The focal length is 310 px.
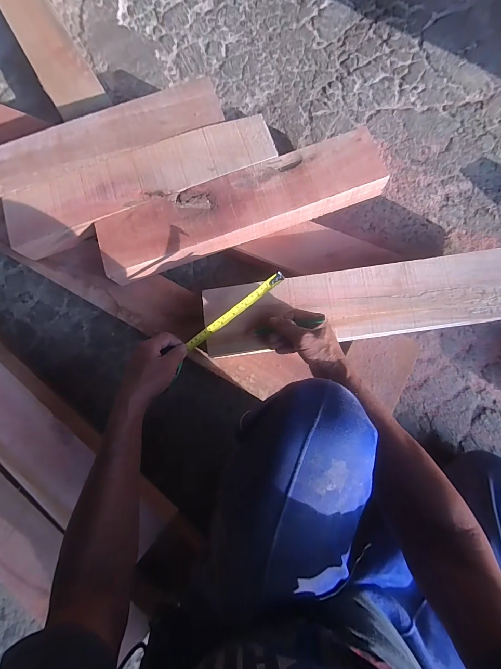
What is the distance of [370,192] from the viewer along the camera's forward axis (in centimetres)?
61.8

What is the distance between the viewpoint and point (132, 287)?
649 mm

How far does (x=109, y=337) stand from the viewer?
0.697 metres

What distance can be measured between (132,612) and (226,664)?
0.341 meters

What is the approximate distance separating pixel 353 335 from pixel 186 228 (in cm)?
37.1

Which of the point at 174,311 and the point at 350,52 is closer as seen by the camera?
the point at 174,311

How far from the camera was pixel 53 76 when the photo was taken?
29.20 inches

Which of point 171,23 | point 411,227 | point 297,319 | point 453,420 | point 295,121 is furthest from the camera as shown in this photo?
point 171,23

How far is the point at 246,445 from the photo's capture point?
1.106ft

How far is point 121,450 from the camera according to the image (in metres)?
0.401

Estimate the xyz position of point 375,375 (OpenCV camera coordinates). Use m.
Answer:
(0.235, 0.077, 0.582)

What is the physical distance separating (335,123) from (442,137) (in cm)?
24.2

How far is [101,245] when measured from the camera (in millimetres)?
602

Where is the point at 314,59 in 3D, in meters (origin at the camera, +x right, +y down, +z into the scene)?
(0.159, -0.687, 0.774)

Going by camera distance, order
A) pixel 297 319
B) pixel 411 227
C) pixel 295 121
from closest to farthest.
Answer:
pixel 297 319 < pixel 411 227 < pixel 295 121

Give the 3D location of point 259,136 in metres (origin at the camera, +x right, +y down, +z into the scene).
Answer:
(0.017, -0.393, 0.615)

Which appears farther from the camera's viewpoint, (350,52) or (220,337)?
(350,52)

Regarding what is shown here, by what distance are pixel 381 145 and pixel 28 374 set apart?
0.903 meters

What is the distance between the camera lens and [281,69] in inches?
30.60

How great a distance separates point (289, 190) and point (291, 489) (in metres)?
0.523

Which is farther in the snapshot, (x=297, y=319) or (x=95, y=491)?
(x=297, y=319)

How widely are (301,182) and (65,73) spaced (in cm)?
65.2

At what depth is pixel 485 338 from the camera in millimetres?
640
